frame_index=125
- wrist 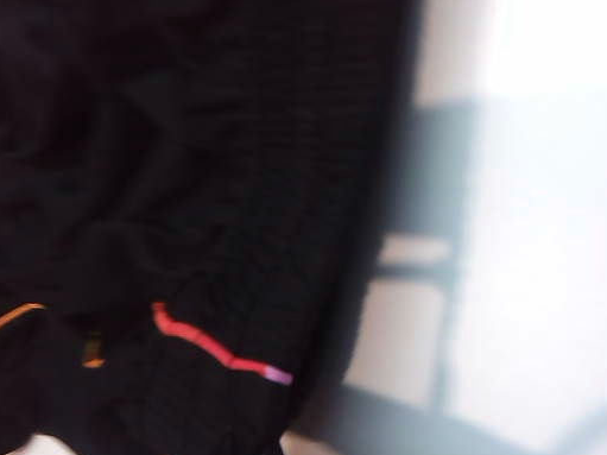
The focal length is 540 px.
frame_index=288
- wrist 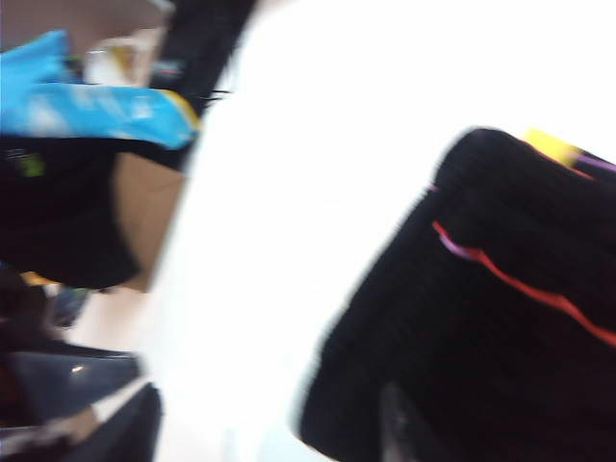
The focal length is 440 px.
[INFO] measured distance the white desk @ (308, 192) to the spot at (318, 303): 101 mm
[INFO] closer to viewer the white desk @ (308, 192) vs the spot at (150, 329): the white desk @ (308, 192)
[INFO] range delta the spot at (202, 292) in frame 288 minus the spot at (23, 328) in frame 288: 252 mm
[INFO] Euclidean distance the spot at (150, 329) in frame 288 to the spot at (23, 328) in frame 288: 344 mm
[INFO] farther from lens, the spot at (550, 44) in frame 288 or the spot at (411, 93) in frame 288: the spot at (411, 93) in frame 288
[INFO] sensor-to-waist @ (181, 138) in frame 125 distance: 147 mm
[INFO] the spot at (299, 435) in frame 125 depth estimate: 139 mm
